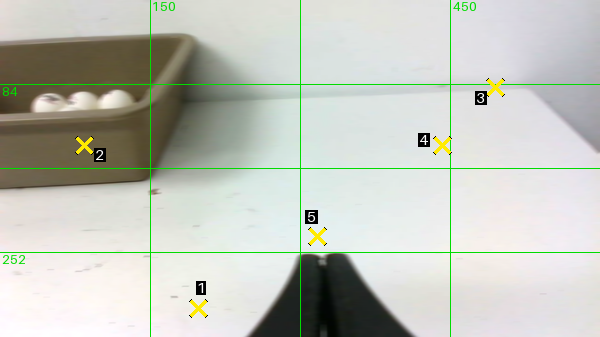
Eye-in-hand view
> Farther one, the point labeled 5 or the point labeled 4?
point labeled 4
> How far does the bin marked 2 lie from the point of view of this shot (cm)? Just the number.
38.9
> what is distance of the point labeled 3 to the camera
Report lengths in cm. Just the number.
58.8
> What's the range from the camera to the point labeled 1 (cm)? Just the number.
29.5
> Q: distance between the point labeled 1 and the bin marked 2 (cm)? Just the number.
19.9
